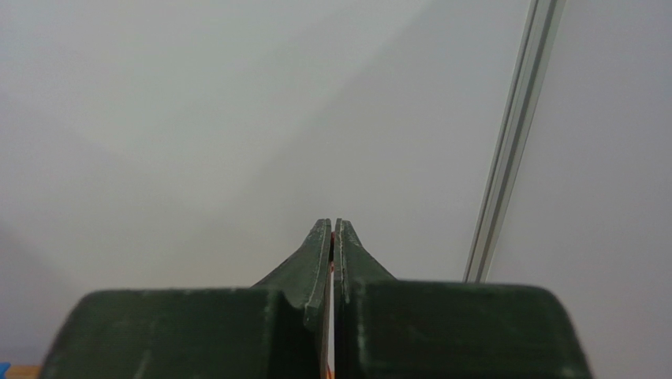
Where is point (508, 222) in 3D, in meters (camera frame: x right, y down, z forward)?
(0.292, 0.059, 0.560)

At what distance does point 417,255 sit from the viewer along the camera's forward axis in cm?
64.4

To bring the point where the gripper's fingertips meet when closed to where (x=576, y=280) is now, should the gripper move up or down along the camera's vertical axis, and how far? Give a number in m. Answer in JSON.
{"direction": "down", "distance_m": 0.102}

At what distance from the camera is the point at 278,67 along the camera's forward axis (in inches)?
19.20

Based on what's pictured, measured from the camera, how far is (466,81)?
495 millimetres

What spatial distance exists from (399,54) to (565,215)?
31.3 centimetres

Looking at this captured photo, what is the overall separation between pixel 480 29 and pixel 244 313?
20.81 inches

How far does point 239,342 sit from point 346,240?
0.279 ft

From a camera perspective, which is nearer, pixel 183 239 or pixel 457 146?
pixel 457 146

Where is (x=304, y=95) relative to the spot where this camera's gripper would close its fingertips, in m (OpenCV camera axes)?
(-0.040, -0.153, 0.357)

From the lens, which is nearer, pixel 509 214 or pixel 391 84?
pixel 391 84

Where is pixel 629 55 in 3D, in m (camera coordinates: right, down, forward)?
(0.324, -0.143, 0.368)

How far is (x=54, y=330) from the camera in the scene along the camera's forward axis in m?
0.740

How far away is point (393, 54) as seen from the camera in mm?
477

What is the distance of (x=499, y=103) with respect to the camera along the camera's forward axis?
51.2 centimetres

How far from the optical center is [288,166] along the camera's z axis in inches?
22.20

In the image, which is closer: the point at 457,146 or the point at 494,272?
the point at 457,146

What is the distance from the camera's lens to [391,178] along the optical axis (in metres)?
0.572

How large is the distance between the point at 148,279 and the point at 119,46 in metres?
0.435

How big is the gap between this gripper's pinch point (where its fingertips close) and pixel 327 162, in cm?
41.3

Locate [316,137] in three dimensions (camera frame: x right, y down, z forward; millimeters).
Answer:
(-24, -78, 538)

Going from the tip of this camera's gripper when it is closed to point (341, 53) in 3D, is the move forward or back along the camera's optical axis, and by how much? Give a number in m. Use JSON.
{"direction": "forward", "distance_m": 0.327}

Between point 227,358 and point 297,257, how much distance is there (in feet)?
0.230

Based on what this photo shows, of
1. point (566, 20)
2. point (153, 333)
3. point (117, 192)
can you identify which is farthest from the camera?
point (117, 192)

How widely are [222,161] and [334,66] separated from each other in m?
0.238

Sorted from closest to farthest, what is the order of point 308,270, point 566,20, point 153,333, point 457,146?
point 153,333 → point 308,270 → point 566,20 → point 457,146

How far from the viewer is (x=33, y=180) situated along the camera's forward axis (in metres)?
0.579
